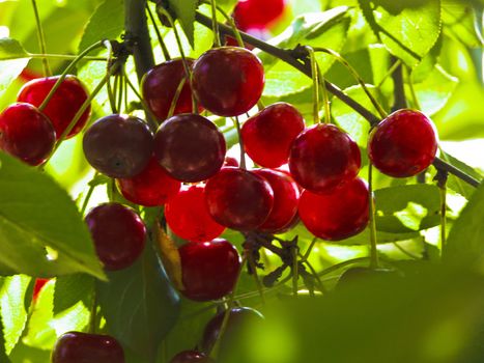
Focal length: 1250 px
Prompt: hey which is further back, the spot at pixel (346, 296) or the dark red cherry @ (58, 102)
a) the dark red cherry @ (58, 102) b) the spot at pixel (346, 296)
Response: a)

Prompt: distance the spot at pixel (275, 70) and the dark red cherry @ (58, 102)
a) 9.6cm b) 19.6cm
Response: a)

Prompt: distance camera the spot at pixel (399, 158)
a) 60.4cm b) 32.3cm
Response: b)

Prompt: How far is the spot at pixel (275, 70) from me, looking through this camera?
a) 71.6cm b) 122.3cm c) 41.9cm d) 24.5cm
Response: c)

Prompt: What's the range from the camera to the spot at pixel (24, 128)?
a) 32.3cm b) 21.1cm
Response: a)

